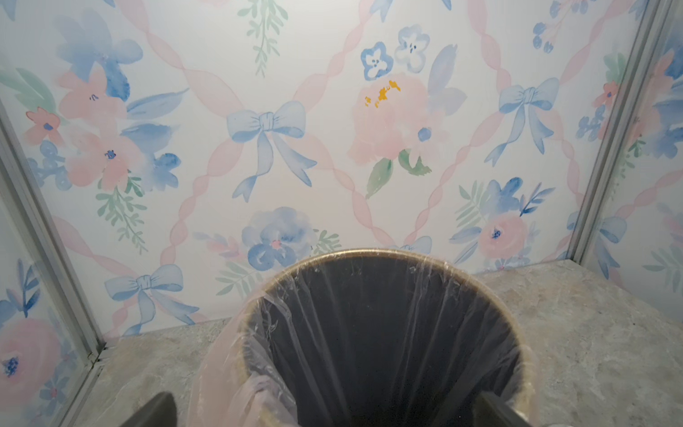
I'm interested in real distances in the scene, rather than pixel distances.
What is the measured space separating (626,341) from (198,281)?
2.724 ft

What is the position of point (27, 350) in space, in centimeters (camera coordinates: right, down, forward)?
(-49.1, 19.9, 44.4)

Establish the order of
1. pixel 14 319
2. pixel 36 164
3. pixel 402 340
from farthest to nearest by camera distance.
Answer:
pixel 36 164, pixel 14 319, pixel 402 340

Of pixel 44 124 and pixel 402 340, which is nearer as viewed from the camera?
pixel 402 340

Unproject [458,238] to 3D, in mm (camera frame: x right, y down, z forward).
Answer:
(288, 60, 756)

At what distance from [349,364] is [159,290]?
1.522 feet

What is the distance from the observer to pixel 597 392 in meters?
0.467

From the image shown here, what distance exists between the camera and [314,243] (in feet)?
2.171

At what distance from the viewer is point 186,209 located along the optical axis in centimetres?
56.6

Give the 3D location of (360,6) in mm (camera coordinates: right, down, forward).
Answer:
(32, -330, 543)

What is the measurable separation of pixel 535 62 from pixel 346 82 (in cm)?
40.4

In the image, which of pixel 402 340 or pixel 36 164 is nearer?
pixel 402 340

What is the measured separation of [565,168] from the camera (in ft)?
2.528

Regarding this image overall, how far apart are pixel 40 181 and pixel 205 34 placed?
351 millimetres

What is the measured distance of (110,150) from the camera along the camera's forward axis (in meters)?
0.501

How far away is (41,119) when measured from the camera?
461 mm

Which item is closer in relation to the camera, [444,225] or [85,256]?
[85,256]

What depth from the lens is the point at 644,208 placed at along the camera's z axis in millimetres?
718

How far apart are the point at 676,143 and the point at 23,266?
1.232 metres

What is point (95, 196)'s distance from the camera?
1.689 feet

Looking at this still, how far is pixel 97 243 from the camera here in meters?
0.539

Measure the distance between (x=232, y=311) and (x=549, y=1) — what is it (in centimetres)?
87.1

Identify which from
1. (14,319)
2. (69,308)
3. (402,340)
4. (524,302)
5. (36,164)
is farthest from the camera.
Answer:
(524,302)
